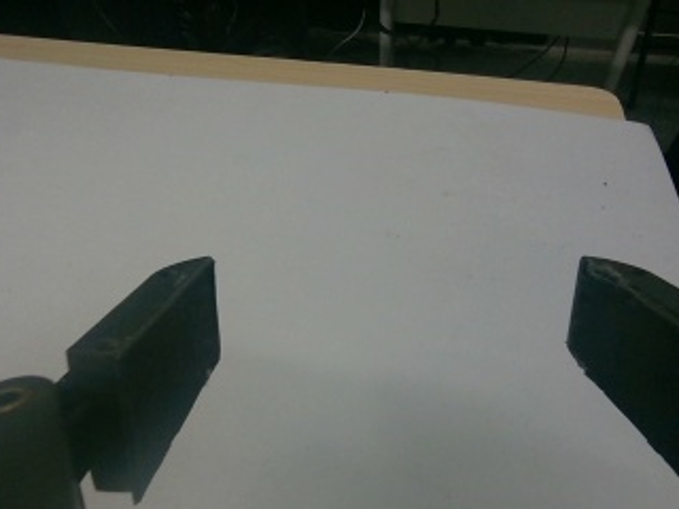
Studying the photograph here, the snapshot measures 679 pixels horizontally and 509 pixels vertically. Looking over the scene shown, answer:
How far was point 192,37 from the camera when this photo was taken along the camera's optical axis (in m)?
1.549

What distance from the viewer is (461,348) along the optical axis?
0.208m

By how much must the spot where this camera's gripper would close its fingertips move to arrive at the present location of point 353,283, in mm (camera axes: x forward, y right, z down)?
(126, -4, 6)

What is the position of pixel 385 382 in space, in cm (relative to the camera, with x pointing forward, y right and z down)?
(19.8, 2.0, 5.5)

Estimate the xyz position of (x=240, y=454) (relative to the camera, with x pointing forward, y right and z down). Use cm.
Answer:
(18.0, -3.8, 7.8)

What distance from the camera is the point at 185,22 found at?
152.2 cm

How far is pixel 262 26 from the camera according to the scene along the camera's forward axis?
5.220 ft

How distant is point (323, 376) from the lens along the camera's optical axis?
0.202 m

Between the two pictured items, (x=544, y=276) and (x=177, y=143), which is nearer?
(x=544, y=276)

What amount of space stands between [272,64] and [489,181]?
0.950 ft

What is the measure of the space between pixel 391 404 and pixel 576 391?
7.8 centimetres

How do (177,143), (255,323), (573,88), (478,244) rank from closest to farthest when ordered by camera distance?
(255,323) → (478,244) → (177,143) → (573,88)

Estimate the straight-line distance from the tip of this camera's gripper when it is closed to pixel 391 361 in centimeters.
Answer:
10.2

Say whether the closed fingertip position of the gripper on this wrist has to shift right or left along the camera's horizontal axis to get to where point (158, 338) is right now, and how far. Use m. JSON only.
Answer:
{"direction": "left", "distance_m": 0.041}

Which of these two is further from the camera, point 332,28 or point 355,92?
point 332,28

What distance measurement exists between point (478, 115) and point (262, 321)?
0.234m

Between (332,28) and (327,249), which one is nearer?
(327,249)

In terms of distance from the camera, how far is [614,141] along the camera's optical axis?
1.044 ft

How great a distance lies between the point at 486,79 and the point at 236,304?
0.333 meters

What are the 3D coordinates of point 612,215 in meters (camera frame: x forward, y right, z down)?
(0.265, 0.160, -0.023)

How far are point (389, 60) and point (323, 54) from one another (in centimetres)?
25.3

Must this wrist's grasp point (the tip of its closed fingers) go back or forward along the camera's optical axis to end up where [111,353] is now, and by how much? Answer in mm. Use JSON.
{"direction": "back", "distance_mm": 47}

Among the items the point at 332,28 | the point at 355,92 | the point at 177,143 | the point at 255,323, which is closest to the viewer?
the point at 255,323

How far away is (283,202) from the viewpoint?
0.286m

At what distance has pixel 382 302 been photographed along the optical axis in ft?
0.748

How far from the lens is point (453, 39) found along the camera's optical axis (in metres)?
1.870

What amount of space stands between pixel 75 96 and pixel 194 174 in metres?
0.177
